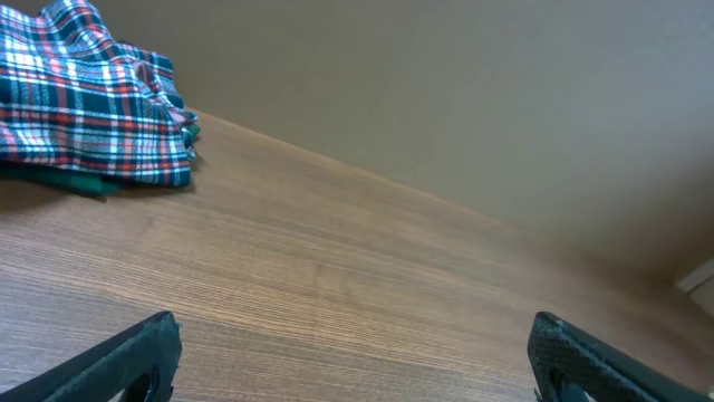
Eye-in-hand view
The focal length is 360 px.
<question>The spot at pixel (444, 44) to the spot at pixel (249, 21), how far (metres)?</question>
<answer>Close to 0.286 m.</answer>
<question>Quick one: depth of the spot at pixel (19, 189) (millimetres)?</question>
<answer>Close to 304 mm.</answer>
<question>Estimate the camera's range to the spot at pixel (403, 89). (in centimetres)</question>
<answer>It's 57.6 cm away.</answer>
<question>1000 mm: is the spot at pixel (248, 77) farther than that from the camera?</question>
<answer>nope</answer>
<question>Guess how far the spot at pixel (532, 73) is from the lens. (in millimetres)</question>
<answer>I'd estimate 574 mm.</answer>
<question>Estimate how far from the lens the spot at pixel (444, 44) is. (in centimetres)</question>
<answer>It's roughly 54.2 cm from the lens.</answer>
